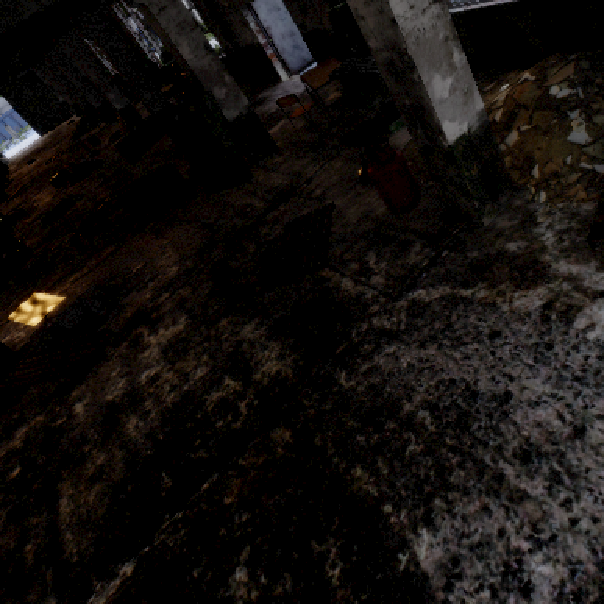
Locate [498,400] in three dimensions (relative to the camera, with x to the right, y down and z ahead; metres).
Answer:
(1.48, 0.73, 3.63)

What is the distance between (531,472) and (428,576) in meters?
0.91

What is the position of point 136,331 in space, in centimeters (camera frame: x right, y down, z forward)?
(-233, 39, 772)

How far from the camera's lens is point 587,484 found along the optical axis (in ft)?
9.57

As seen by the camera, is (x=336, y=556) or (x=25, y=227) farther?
(x=25, y=227)

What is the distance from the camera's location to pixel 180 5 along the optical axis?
8421 millimetres

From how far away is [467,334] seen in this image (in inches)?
165

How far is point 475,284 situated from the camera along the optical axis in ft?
14.9

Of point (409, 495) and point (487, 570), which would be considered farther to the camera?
point (409, 495)

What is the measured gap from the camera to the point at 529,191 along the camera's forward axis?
5.00 m

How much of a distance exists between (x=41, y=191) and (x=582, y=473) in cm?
2261

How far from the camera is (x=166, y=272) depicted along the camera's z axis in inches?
343

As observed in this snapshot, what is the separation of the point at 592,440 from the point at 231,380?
365 centimetres

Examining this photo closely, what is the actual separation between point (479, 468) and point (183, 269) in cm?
615

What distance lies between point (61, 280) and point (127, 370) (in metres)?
5.31

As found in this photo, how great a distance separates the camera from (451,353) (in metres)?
4.17

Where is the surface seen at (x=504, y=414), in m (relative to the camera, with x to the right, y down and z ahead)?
(1.48, 0.81, 3.53)

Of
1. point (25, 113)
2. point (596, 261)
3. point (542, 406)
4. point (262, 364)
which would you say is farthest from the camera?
point (25, 113)

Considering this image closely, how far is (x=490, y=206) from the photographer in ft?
16.3

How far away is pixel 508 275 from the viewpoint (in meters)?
4.39

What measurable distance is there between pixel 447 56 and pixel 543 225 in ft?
6.05

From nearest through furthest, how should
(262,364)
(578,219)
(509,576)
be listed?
(509,576)
(578,219)
(262,364)

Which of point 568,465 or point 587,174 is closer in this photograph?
point 568,465
